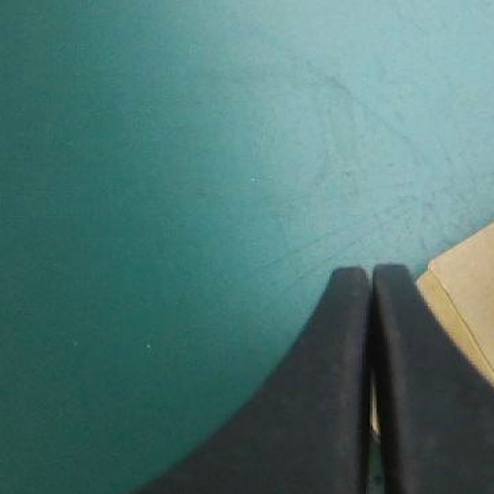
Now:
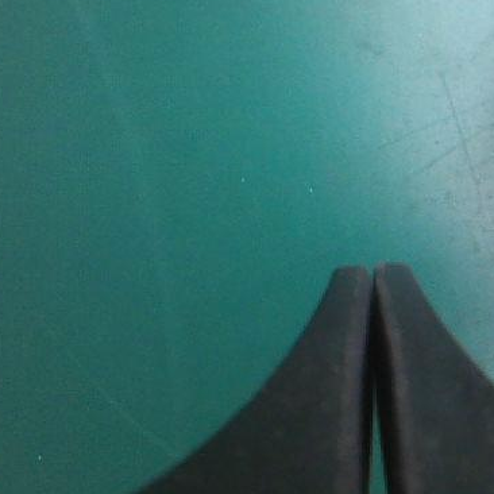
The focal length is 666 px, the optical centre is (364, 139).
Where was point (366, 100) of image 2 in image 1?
[203, 247]
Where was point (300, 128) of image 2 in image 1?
[136, 281]
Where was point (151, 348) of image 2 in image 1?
out of view
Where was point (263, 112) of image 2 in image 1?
[98, 268]
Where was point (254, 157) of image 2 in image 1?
[88, 316]
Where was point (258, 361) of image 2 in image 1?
out of view
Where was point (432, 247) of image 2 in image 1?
hidden
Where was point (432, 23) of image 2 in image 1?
[264, 168]
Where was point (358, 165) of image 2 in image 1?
[198, 313]
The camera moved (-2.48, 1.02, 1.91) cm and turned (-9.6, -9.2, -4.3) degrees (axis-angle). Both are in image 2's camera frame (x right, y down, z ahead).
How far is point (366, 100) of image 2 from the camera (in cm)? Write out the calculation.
Match in image 1: (203, 247)
Lens distortion: small
Without the rotation = (203, 247) rotated by (9.6, 9.2, 4.3) degrees = (311, 125)
Shift in x = 311 - 366 = -55 px
Pixels from centre = 311 - 364 = -53 px
Depth = (focal length × move right - pixels from centre × move ahead) / shift = (666 × (-2.48) - (-53) × 1.91) / (-55) = (-1651.68 - (-101.23)) / (-55) = -1550.45 / (-55) = 28.2 cm
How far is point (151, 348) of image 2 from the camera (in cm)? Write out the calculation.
Match in image 1: out of view, so can't triangulate
Depth by eye ≈ 29.1 cm
